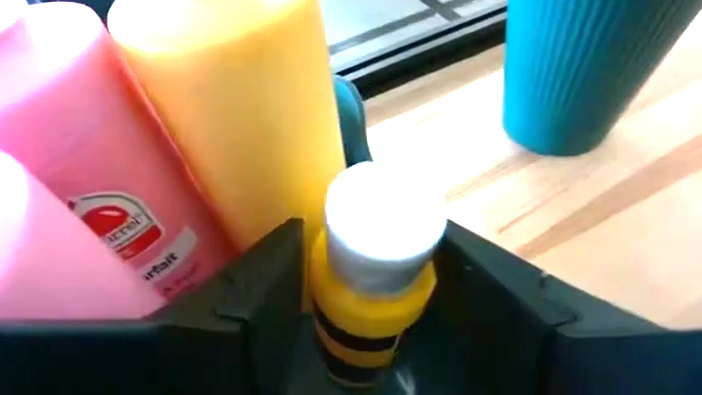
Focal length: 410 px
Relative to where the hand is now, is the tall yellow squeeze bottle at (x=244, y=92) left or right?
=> left
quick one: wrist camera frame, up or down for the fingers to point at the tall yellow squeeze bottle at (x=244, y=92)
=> up
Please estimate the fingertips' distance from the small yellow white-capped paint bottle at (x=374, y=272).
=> 2.8 cm
